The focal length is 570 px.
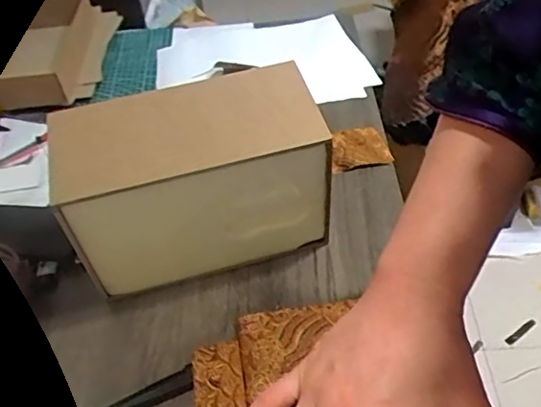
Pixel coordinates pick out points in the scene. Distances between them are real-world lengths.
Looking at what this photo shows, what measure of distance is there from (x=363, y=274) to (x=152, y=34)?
0.623 metres

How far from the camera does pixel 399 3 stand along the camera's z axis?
1031 mm

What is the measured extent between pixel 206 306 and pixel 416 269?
33.5cm

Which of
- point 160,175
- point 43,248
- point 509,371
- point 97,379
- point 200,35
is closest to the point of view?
point 160,175

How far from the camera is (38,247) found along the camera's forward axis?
0.679 meters

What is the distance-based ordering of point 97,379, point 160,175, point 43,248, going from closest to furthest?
1. point 160,175
2. point 97,379
3. point 43,248

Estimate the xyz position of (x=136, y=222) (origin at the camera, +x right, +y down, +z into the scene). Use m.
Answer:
(-0.131, 0.018, 0.552)

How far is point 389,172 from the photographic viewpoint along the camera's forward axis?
736 millimetres

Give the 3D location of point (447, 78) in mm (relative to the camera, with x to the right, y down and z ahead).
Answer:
(112, -79, 359)

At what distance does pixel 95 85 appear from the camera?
91.7 centimetres

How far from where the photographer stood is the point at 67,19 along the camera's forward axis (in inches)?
42.09

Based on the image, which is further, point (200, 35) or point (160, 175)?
point (200, 35)

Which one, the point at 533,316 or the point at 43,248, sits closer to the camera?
the point at 43,248

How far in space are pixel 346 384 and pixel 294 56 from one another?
88.7 cm

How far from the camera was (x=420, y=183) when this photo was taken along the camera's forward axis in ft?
1.172

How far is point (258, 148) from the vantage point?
0.517 meters

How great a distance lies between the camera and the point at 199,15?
139.6 centimetres

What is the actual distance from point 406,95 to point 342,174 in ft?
1.451

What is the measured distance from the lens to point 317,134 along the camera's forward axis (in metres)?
0.532

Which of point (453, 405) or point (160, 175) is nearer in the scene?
point (453, 405)

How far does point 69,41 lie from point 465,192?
98.1cm

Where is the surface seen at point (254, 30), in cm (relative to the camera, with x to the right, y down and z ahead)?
(-2.8, -31.0, 101.2)

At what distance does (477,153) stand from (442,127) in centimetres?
3.5
